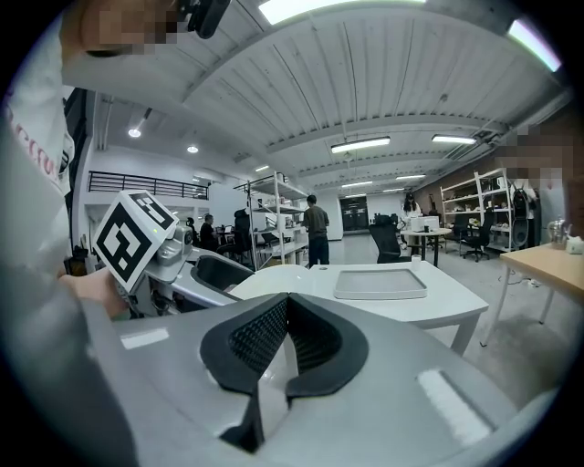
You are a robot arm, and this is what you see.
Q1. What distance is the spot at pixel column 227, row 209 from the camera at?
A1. 5.92 meters

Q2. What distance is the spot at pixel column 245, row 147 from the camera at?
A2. 2.01 meters

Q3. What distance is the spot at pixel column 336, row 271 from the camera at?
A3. 0.69 meters

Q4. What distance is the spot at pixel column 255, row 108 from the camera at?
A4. 1.40 meters

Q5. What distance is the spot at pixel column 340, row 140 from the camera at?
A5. 2.28 meters

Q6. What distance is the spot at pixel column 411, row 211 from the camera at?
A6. 2.01 meters

